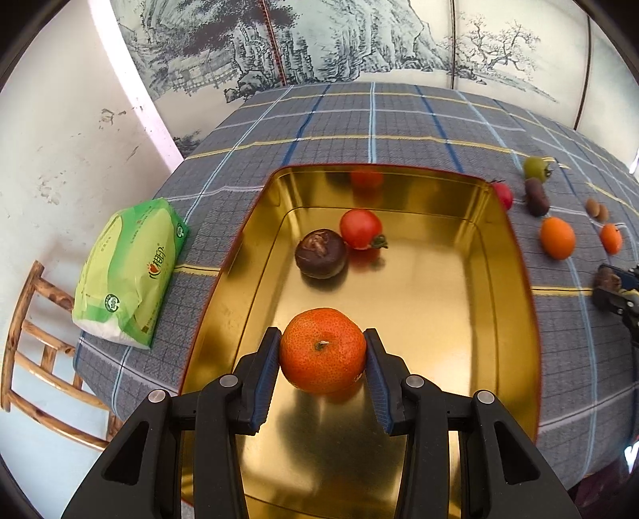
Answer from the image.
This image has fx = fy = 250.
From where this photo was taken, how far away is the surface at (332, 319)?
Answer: Somewhere near 0.103 meters.
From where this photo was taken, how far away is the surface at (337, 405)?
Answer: Somewhere near 0.132 meters.
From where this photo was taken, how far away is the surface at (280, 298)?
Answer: Somewhere near 0.177 meters.
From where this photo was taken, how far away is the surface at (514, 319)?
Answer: Somewhere near 0.111 meters.
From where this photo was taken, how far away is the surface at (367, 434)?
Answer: Somewhere near 0.119 meters.
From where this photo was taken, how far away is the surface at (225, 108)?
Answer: Somewhere near 0.633 meters.
